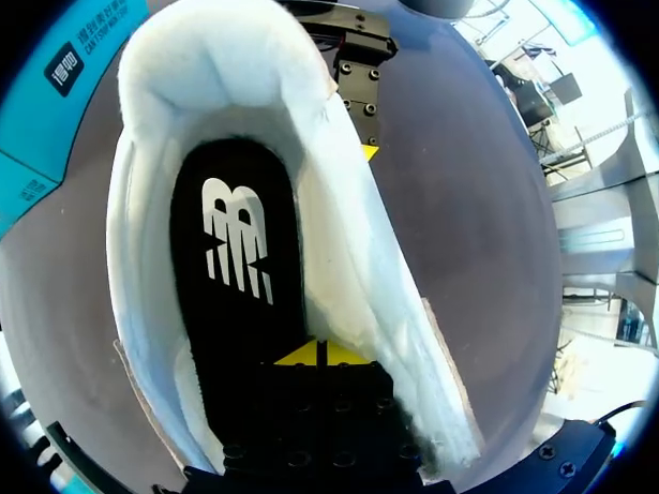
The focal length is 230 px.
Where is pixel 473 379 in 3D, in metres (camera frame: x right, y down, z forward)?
(0.144, 0.130, 0.163)

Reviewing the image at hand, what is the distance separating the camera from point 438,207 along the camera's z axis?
6.52 inches

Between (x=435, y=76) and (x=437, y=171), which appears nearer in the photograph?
(x=437, y=171)

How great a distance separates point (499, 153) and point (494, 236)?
0.12 m

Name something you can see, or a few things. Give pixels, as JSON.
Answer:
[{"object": "white padded walls", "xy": [352, 243]}, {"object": "black insole", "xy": [236, 260]}]

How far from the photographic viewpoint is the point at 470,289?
0.550 ft

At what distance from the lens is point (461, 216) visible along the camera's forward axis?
172 millimetres

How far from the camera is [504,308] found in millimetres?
180

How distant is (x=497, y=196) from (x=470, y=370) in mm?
180

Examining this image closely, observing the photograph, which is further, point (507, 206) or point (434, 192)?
point (507, 206)

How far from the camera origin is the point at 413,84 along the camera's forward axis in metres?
0.18

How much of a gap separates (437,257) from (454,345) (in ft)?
0.26

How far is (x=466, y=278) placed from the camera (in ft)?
0.55

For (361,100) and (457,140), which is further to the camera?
(457,140)

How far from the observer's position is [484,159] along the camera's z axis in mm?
193

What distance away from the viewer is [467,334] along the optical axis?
163 millimetres

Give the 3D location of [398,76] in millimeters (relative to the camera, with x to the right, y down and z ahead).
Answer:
(71, -175, 176)
